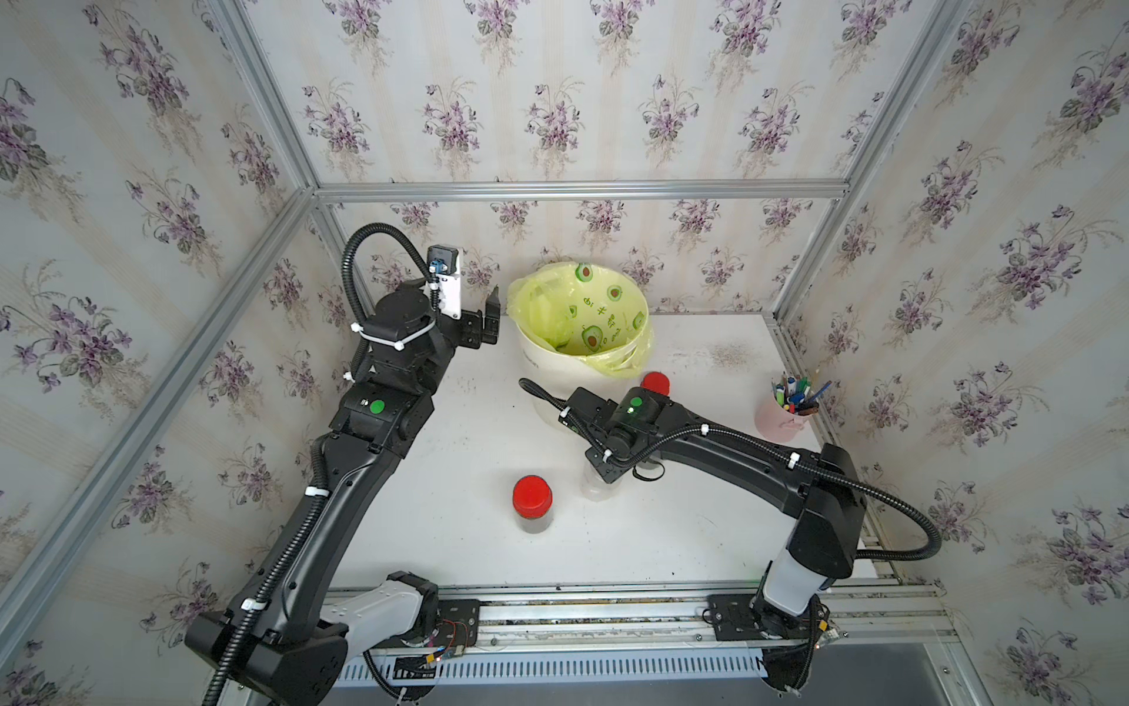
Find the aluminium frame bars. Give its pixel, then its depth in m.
(107, 494), 0.503 m
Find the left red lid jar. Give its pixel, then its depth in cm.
(533, 496), 77.2 cm
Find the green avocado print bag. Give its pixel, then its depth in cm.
(599, 316), 95.7 cm
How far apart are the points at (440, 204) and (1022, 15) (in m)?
1.065
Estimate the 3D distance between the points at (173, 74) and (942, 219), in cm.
127.9
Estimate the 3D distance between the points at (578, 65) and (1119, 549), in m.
1.077
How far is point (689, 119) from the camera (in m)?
0.894
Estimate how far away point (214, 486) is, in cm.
71.8
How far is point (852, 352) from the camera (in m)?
1.007
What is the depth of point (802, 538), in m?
0.461
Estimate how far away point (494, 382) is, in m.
1.086
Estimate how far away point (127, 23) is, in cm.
56.6
